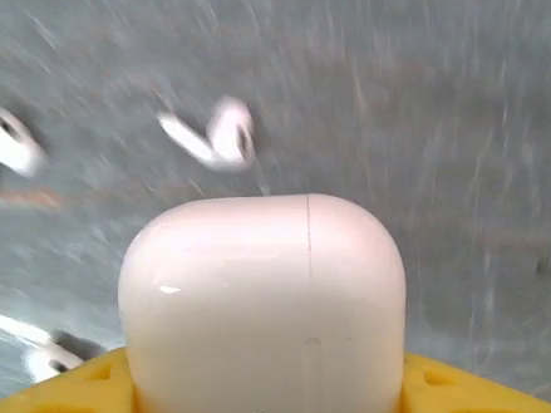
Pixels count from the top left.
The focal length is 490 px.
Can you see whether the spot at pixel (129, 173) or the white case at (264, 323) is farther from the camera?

the spot at pixel (129, 173)

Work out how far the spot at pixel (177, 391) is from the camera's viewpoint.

3 in

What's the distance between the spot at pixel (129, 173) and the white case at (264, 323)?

5 in

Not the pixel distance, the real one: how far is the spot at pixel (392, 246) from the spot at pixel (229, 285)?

1 in

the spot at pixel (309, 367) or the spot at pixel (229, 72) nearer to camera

the spot at pixel (309, 367)

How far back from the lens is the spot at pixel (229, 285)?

3 in

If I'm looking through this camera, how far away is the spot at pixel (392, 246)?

3 in

